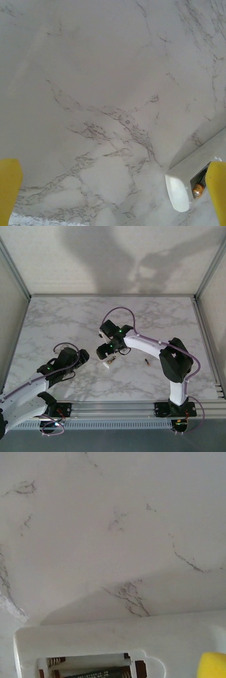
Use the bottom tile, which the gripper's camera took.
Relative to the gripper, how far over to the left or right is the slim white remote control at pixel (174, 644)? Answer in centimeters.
right: 4.9

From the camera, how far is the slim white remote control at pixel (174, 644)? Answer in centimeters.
13.1

